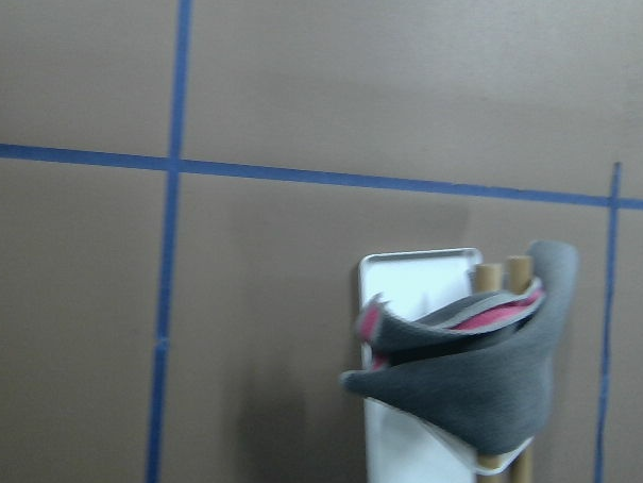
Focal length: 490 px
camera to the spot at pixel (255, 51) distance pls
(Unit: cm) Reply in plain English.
From the viewpoint of this photo, the spot at pixel (255, 51) is 39.1 cm away.
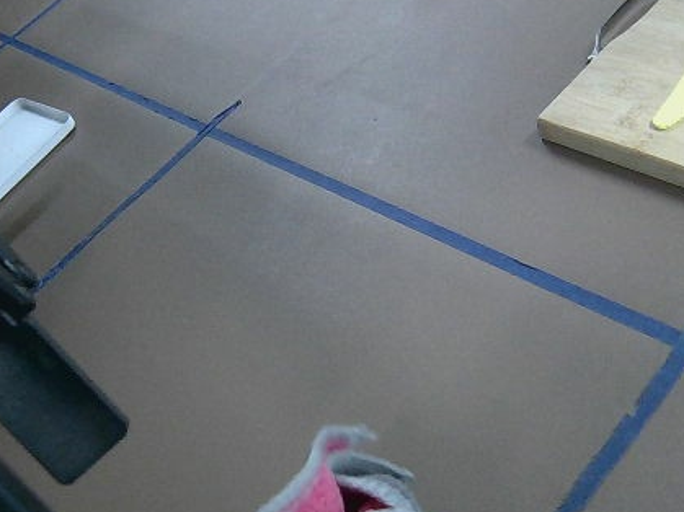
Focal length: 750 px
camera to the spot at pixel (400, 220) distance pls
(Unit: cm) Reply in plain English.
From the viewpoint of this photo, the spot at pixel (400, 220) is 48.4 cm away.
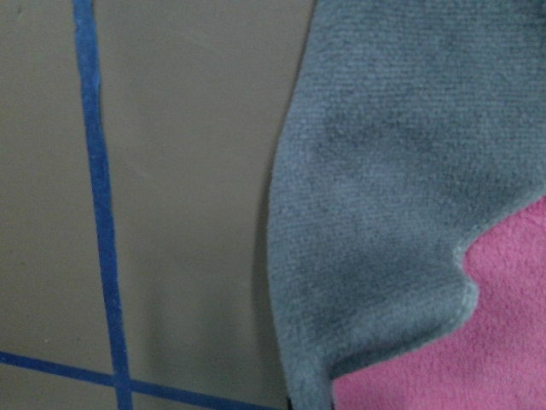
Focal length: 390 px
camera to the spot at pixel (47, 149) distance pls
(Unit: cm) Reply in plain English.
From the viewpoint of this photo, the spot at pixel (47, 149) is 18.3 cm away.
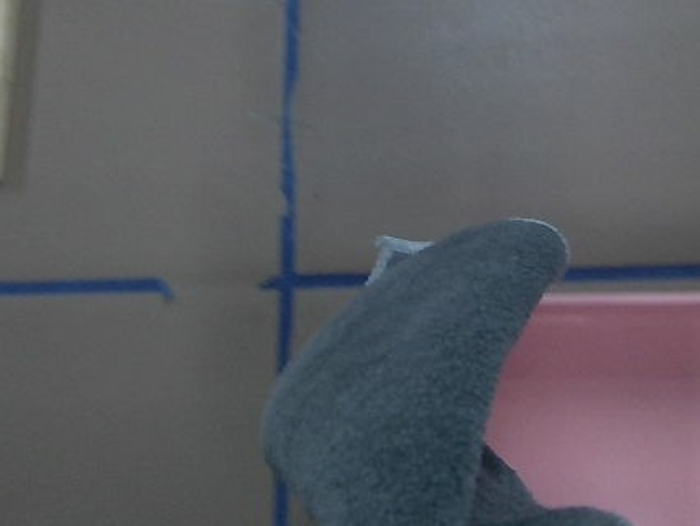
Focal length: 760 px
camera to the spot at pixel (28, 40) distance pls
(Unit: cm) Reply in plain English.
From the viewpoint of this photo, the spot at pixel (28, 40) is 55.5 cm away.
